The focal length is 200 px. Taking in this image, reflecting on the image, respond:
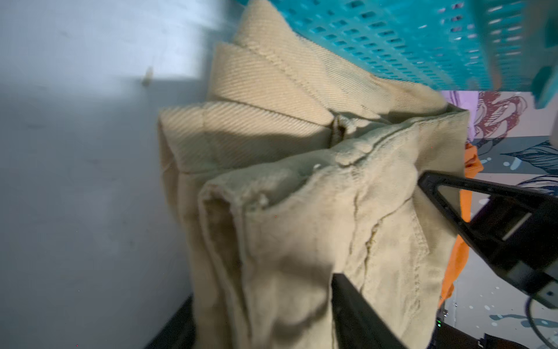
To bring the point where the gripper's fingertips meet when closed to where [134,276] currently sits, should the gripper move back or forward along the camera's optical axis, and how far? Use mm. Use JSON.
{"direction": "back", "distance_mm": 21}

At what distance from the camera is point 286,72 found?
9.2 cm

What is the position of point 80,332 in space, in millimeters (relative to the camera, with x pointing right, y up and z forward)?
(-66, -51, 66)

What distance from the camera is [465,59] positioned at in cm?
11.0

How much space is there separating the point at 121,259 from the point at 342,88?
0.139m

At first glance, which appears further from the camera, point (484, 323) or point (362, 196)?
point (484, 323)

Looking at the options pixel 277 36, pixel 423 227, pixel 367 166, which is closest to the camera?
pixel 277 36

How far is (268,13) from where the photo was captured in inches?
3.13

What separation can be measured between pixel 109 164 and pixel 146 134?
15mm

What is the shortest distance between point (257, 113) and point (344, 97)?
0.073m

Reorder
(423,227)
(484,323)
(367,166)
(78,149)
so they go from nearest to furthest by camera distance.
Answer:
(78,149) → (367,166) → (423,227) → (484,323)

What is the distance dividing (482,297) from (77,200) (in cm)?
87.7

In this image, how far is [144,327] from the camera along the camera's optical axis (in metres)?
0.078

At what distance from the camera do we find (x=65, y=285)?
0.063 metres

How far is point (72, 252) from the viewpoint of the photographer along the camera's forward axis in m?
0.063

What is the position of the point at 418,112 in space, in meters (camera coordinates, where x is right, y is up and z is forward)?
(0.132, 0.050, 0.180)

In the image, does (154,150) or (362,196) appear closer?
(154,150)

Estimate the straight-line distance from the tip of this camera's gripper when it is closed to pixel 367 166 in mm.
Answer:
75

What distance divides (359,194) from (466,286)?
756 millimetres

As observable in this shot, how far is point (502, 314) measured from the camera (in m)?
0.525

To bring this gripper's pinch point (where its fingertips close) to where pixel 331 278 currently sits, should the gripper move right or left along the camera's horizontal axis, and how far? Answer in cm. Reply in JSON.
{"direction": "right", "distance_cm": 2.2}

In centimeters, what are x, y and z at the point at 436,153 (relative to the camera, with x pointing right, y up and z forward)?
(15.2, 1.5, 18.5)

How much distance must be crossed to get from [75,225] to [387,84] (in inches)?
7.77

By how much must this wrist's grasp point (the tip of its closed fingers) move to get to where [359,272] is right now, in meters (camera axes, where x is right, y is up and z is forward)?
(0.055, -0.013, 0.035)

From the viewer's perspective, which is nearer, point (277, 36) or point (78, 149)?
point (78, 149)

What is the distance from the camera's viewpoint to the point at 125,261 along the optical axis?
7.2cm

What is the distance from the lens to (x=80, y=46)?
0.197ft
